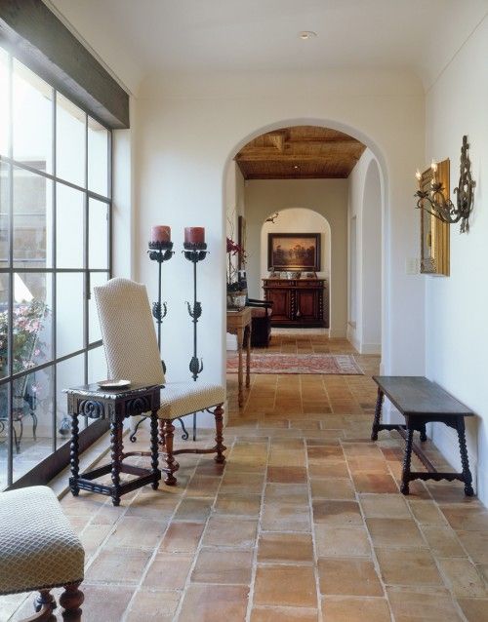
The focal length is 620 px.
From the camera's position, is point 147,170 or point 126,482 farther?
point 147,170

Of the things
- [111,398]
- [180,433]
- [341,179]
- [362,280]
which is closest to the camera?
[111,398]

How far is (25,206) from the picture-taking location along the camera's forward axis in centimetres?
320

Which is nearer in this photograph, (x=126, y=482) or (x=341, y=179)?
(x=126, y=482)

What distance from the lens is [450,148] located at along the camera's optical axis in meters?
3.97

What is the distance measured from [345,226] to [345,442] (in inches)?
285

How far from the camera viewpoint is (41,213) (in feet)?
11.2

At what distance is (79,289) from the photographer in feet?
13.4

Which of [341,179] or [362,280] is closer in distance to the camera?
[362,280]

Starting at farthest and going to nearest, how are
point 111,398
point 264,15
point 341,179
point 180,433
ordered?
point 341,179 > point 180,433 > point 264,15 > point 111,398

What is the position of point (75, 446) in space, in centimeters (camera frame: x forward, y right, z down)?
(333, -90, 73)

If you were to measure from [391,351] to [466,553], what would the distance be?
2.18 metres

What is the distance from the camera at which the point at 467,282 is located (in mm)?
3574

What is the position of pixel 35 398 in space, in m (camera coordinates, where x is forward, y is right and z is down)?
(3.35, -1.12, 0.47)

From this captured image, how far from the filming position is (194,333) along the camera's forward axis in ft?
15.5

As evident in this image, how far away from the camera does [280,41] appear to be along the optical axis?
13.5ft

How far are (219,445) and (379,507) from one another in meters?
1.13

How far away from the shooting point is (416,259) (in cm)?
468

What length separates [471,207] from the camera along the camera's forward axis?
3.47 m

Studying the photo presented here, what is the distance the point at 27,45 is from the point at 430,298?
10.2ft

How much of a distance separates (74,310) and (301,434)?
6.35ft

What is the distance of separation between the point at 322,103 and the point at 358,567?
3408 mm

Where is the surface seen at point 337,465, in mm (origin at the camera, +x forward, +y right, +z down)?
(3943, 593, 984)
